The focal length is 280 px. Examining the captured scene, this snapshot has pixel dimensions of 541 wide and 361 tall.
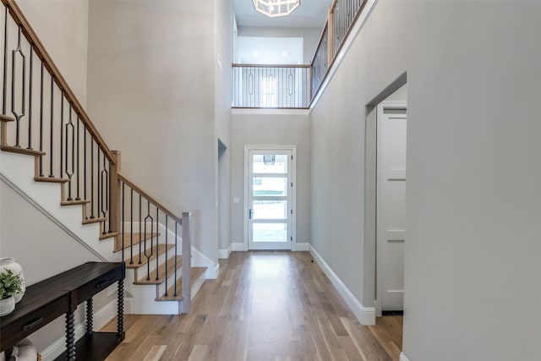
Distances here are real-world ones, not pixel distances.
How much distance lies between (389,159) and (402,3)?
62.2 inches

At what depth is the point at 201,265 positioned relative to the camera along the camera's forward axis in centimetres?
422

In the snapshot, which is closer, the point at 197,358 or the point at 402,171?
the point at 197,358

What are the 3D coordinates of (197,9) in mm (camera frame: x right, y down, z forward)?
(-1127, -2632, 4254)

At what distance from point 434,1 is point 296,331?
9.45ft

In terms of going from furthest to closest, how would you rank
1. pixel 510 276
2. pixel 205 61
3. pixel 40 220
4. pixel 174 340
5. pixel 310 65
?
pixel 310 65
pixel 205 61
pixel 174 340
pixel 40 220
pixel 510 276

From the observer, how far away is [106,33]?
420cm

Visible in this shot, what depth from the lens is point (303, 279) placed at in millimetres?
4297

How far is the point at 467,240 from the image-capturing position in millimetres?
1396

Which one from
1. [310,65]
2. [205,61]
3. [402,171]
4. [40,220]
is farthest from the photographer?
[310,65]

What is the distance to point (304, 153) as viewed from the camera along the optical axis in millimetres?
6234

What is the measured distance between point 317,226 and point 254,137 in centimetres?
241

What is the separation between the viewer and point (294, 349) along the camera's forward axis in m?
2.43

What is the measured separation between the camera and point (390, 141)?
3.14m

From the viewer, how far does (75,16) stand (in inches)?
154

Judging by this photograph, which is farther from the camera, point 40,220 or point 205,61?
point 205,61

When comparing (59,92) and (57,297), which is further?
(59,92)

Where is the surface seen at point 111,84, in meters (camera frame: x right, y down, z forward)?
(-2.44, -1.46, 4.22)

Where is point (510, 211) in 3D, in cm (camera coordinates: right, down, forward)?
(100, 13, 115)

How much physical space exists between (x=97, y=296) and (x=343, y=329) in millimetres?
2538

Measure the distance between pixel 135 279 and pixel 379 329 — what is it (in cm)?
266

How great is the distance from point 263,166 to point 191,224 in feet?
8.12

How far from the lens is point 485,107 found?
129 cm
